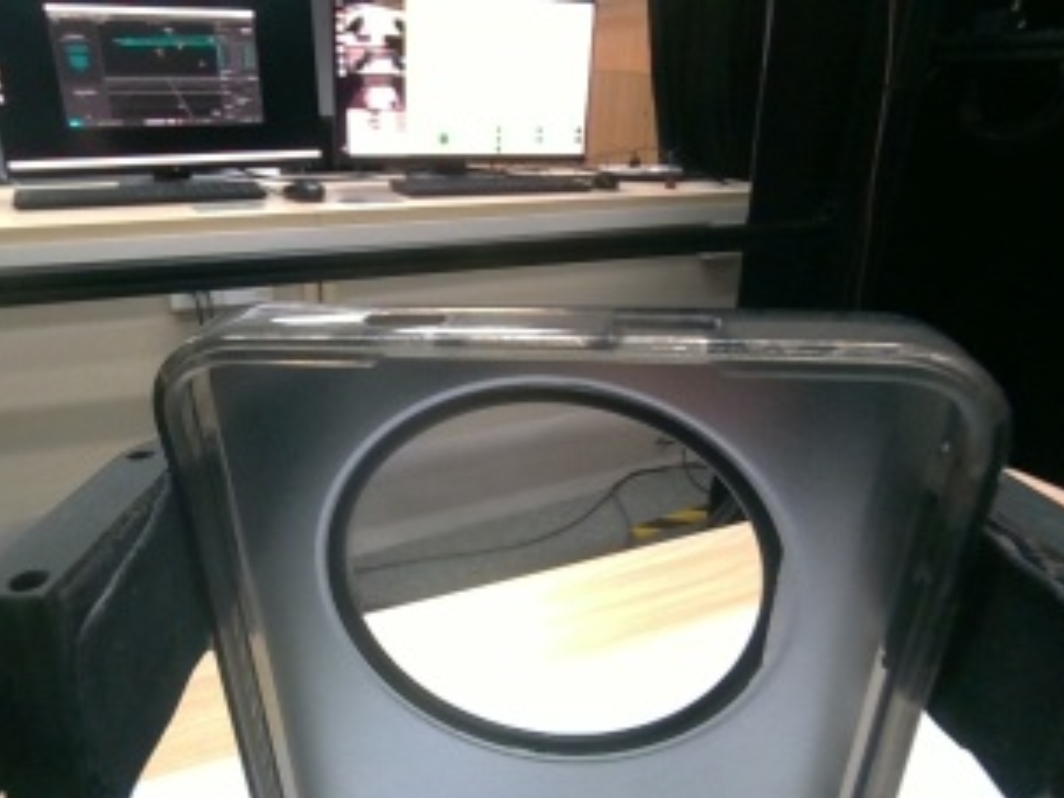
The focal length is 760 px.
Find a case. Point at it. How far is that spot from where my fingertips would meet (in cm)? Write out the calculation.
Where the fingertips would meet: at (529, 463), depth ≈ 11.2 cm
Case: at (838, 411), depth ≈ 6.7 cm
Forward = object depth - fingertip depth = 6.7 - 11.2 = -4.5 cm
Right of the fingertips ≈ 2.3 cm
Down from the fingertips ≈ -0.7 cm
Distance = √(forward² + right² + down²) = √((-4.5)² + 2.3² + (-0.7)²) = 5.1 cm
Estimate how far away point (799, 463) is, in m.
0.07
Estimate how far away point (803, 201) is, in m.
1.35
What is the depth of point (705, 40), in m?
2.04
